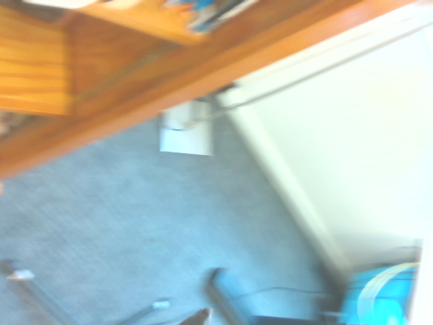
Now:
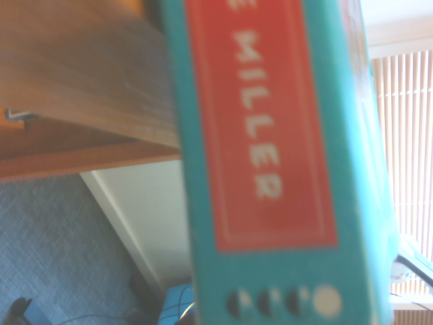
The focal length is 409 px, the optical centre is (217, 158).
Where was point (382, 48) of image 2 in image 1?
out of view
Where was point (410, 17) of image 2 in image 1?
out of view
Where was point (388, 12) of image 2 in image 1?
out of view
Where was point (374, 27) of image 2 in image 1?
out of view
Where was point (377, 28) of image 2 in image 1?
out of view
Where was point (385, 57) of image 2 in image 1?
out of view
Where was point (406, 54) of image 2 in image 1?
out of view
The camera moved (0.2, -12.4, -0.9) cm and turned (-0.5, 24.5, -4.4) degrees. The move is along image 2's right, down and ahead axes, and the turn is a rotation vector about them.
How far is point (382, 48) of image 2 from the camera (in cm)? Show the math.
Same point in image 1: out of view, so can't triangulate
Estimated depth ≈ 107.5 cm
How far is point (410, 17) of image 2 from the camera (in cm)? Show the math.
Same point in image 1: out of view, so can't triangulate
Estimated depth ≈ 102.2 cm
